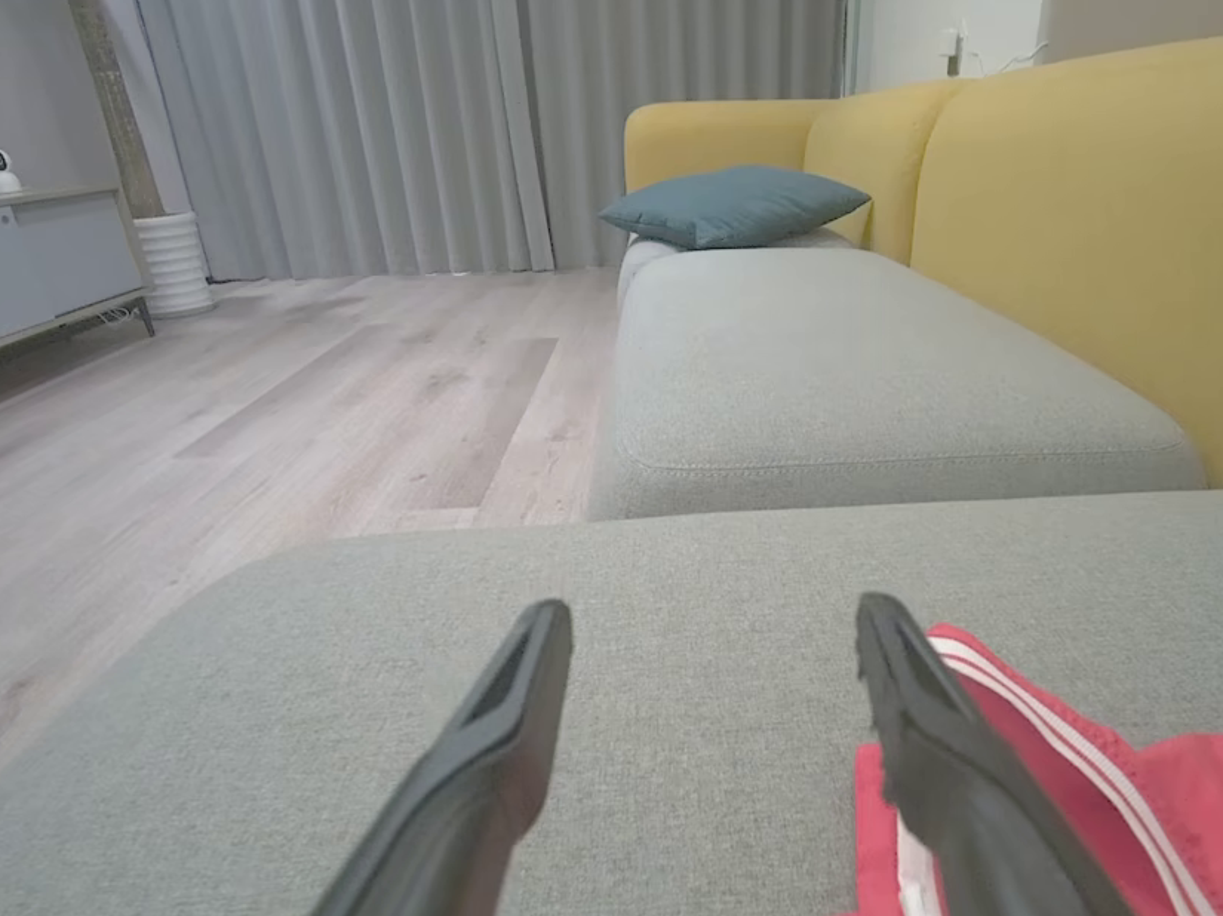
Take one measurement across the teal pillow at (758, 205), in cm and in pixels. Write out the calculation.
Real size ≈ 64.7 cm
Edges: (602, 212), (867, 201)
Apparent size = √((867 − 602)² + (212 − 201)²) = 265 px
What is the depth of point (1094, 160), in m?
0.87
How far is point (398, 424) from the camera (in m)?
1.69
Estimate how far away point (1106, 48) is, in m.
1.36
